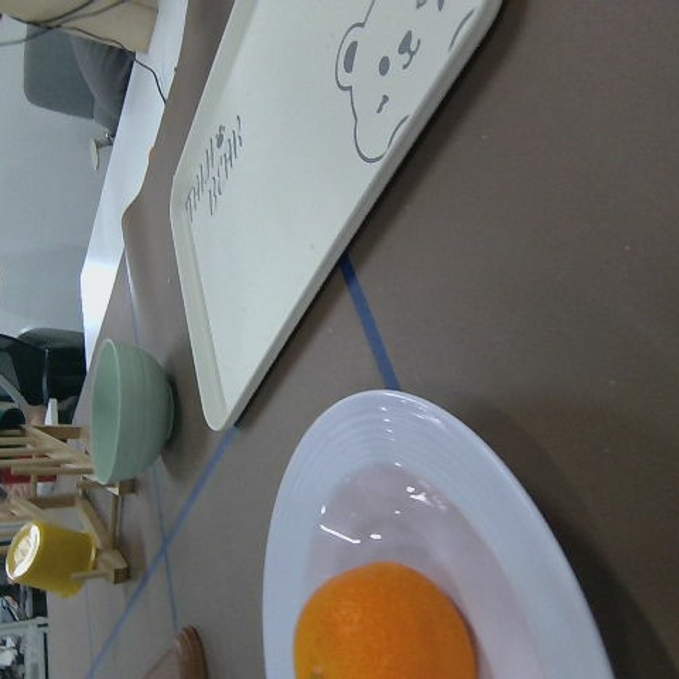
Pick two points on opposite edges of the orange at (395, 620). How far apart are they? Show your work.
Real size ≈ 6.2 cm
Edge pixels: (299, 620), (463, 620)
Size in the image = 463 - 299 = 164 px
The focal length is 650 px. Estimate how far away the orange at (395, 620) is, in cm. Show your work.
Depth = focal length * real size / size in the image = 650 * 6.2 / 164 = 24.6 cm
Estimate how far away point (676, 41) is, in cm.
19.7
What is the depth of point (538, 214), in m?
0.240
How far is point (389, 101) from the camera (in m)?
0.325
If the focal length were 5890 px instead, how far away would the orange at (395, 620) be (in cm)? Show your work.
Depth = focal length * real size / size in the image = 5890 * 6.2 / 164 = 222.7 cm
